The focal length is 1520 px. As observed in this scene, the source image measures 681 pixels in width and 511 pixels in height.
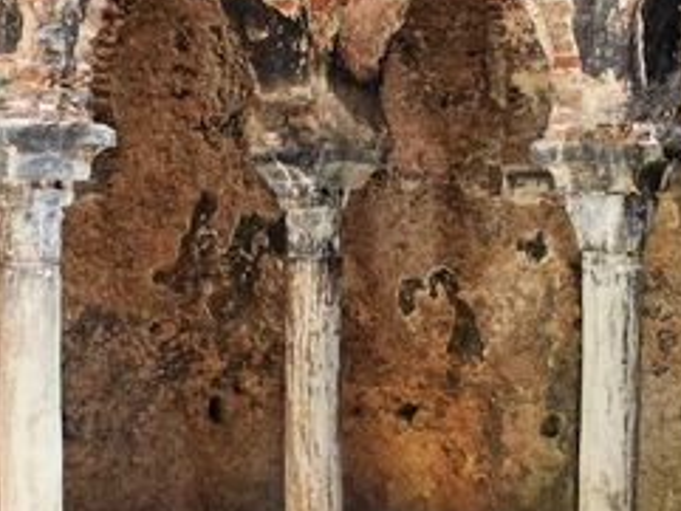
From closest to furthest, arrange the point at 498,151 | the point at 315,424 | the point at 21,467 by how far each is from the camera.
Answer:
the point at 21,467
the point at 315,424
the point at 498,151

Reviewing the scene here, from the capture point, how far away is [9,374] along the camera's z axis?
6.05 metres

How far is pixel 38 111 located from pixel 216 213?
3.21 metres

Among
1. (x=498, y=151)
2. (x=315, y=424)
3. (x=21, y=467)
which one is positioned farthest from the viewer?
(x=498, y=151)

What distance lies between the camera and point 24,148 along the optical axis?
235 inches

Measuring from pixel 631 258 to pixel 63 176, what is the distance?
2.37 meters

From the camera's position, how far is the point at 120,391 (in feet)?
28.9

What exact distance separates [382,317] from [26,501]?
3.70 m

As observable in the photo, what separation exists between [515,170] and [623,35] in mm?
2494

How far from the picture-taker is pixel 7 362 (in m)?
6.06

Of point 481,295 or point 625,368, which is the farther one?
point 481,295

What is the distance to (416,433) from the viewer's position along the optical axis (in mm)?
9315

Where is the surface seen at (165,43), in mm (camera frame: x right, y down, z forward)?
(-1014, -1227, 8750)

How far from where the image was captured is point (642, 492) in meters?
8.35

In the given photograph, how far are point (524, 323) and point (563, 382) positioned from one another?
0.41 m

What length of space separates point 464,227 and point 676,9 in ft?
9.19

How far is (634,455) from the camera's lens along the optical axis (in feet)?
21.0

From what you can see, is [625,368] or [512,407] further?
[512,407]

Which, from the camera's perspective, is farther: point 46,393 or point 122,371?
point 122,371

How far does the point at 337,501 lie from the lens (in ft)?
24.0

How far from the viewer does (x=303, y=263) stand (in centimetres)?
724

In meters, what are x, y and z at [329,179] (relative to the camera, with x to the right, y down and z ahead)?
(-0.05, -0.36, 7.18)

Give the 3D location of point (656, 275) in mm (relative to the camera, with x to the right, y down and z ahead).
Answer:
(1707, 105, 8194)
